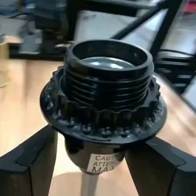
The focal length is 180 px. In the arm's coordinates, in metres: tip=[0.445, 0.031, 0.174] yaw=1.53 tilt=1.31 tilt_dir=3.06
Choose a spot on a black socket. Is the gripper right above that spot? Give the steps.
Black socket: at (107, 81)
Spot straight below the gripper: (89, 130)
Gap right in the picture ≈ -0.004 m
Gap up in the picture ≈ -0.021 m, after correcting for the viewing angle (in raw pixels, the point is above the landing spot)
Picture right, in the arm's axes = (cos(yaw), sin(yaw)) = (cos(1.53), sin(1.53)) = (0.041, 0.999)
Picture up, in the arm's axes = (-sin(yaw), cos(yaw)) = (-0.999, 0.041)
Move = gap right * picture right + gap up * picture up = -0.004 * (0.041, 0.999) + (-0.021) * (-0.999, 0.041) = (0.021, -0.005) m
New position = tip + move = (0.445, 0.031) + (0.021, -0.005) = (0.466, 0.026) m
Length of the move = sqrt(0.021^2 + (-0.005)^2) = 0.022 m
Lined up (within 0.02 m)? 0.022 >= 0.02, so no
